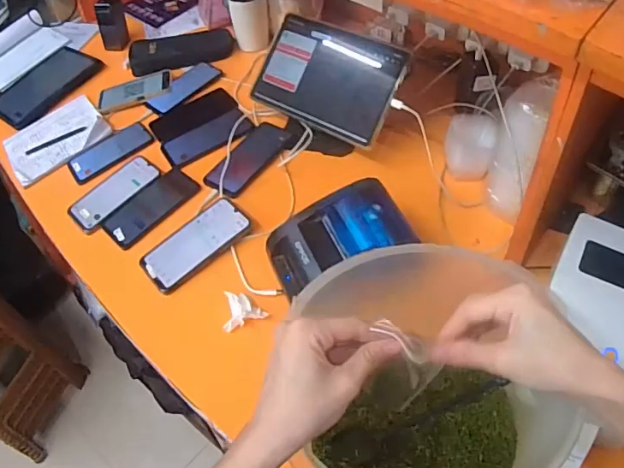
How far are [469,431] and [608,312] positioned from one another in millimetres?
194

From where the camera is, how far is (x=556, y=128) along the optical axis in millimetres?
499

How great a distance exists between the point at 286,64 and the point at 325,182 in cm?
22.3

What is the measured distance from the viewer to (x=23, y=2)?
1.394 metres

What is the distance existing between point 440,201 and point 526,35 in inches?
16.17

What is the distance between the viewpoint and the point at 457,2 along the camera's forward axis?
0.451 metres

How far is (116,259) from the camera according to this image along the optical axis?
765 millimetres

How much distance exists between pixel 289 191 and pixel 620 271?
502 millimetres

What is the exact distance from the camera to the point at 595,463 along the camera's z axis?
0.547 meters

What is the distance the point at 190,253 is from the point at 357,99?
1.145 ft

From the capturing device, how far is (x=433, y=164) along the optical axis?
836 millimetres

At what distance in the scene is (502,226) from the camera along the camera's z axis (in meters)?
0.772

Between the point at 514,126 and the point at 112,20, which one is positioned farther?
the point at 112,20

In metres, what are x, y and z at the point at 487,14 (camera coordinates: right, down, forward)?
(0.158, -0.203, 0.438)

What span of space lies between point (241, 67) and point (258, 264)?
528 mm

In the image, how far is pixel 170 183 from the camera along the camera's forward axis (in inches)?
33.90

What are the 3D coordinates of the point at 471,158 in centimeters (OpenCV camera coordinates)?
(25.3, -12.0, 80.5)

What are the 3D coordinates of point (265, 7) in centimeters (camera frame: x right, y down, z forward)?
(-11.4, -48.2, 106.3)

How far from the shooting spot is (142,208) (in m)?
0.829
